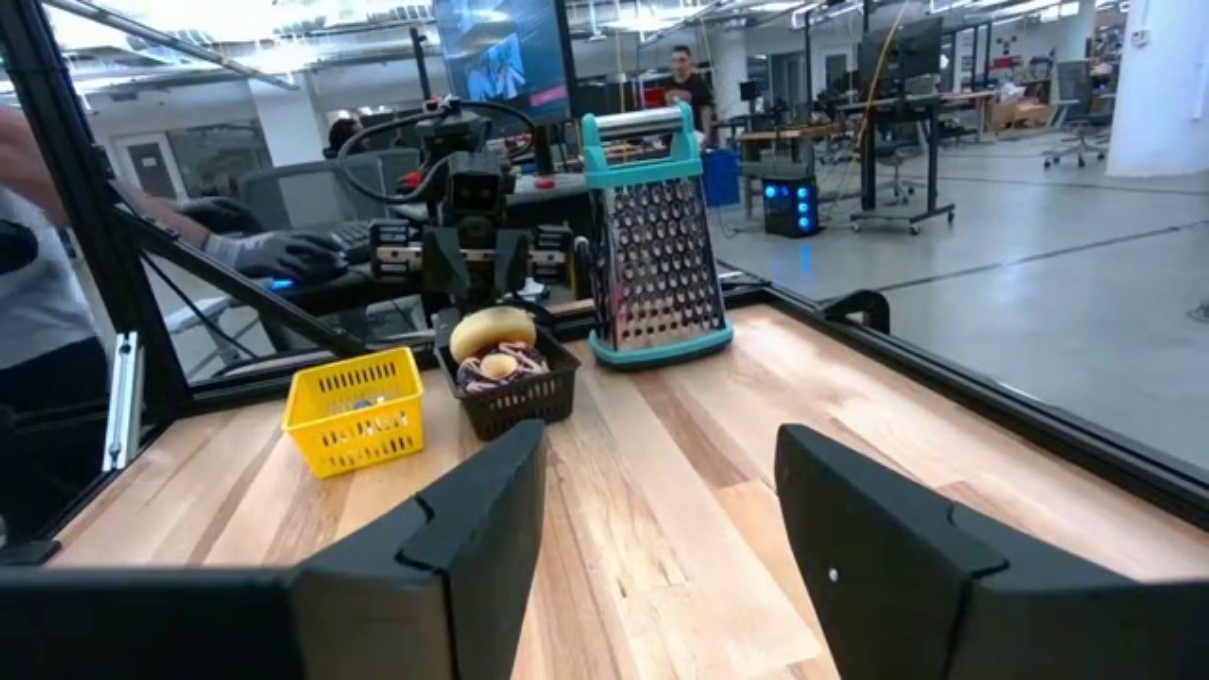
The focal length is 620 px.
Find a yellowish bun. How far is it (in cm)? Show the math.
Pixel: (497, 323)
Edges: (450, 340), (531, 321)
Span in pixels = √((531 − 450)² + (340 − 321)²) = 83 px
Real span ≈ 7.8 cm
Distance from the camera = focal length × real span ÷ span in pixels = 620 × 7.8 ÷ 83 = 58.3 cm
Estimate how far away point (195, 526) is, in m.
0.47
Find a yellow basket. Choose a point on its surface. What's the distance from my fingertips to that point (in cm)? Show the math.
Where the fingertips would meet: at (665, 448), depth ≈ 10.9 cm
Yellow basket: at (359, 386), depth ≈ 62.7 cm
Forward = object depth − fingertip depth = 62.7 − 10.9 = 51.8 cm
Right of the fingertips ≈ -26.1 cm
Down from the fingertips ≈ 2.6 cm
Total distance = √(forward² + right² + down²) = √(51.8² + (-26.1)² + 2.6²) = 58.1 cm
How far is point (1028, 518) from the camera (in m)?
0.36
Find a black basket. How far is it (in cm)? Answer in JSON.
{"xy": [539, 397], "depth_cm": 53.8}
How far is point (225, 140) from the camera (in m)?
4.38
